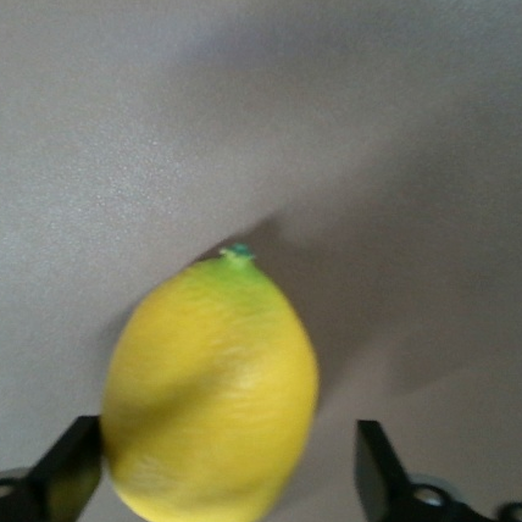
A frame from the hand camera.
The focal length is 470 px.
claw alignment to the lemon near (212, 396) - left by 0.002 m; up by 0.031 m
